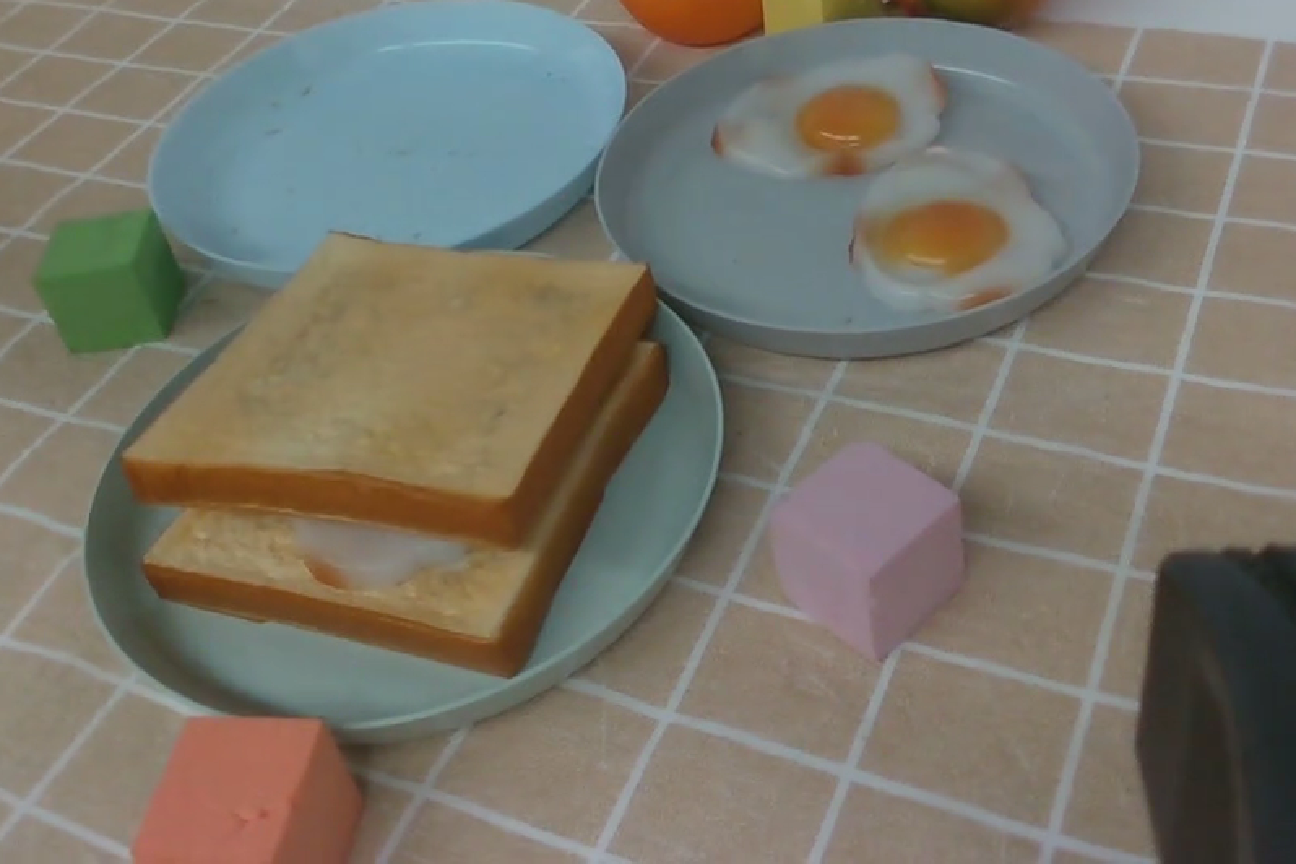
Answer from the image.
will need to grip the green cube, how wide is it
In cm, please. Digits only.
4.7
